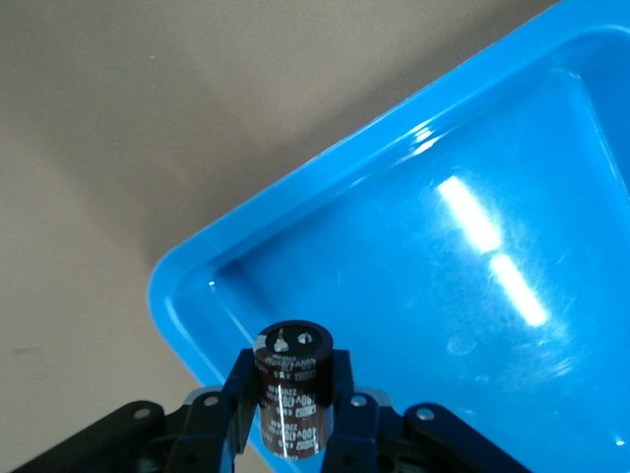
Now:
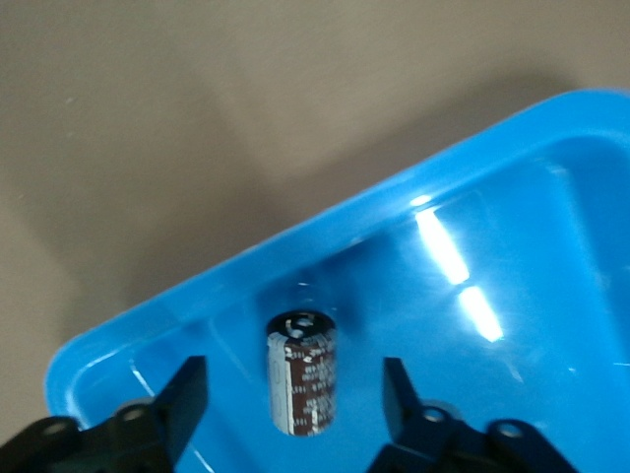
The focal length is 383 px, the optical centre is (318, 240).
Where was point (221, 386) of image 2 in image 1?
[286, 302]
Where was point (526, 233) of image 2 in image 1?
[548, 138]
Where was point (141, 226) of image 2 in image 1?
[212, 162]
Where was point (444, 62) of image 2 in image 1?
out of view
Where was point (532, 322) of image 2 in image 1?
[559, 222]
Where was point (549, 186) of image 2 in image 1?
[567, 92]
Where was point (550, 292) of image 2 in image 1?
[575, 192]
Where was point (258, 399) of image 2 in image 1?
[318, 312]
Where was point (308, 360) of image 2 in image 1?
moved
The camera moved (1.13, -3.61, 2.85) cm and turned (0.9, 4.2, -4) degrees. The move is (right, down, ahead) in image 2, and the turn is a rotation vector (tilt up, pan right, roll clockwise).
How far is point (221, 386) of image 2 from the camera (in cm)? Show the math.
Match in image 1: (286, 302)
Lens distortion: small
Corrected for the turn = (286, 302) rotated by (-0.9, -4.2, 4) degrees = (253, 305)
Shift in y = 305 − 386 = -81 px
Pixels from centre = 305 − 240 = 65 px
Depth = (focal length × move down − pixels from centre × move ahead) ÷ shift = (383 × (-3.61) − 65 × 2.85) ÷ (-81) = (-1382.63 − 185.25) ÷ (-81) = -1567.88 ÷ (-81) = 19.4 cm
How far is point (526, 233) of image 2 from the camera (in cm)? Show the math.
Match in image 1: (548, 138)
Lens distortion: small
Corrected for the turn = (548, 138) rotated by (-0.9, -4.2, 4) degrees = (517, 163)
Shift in y = 163 − 233 = -70 px
Pixels from centre = 163 − 240 = -77 px
Depth = (focal length × move down − pixels from centre × move ahead) ÷ shift = (383 × (-3.61) − (-77) × 2.85) ÷ (-70) = (-1382.63 − (-219.45)) ÷ (-70) = -1163.18 ÷ (-70) = 16.6 cm
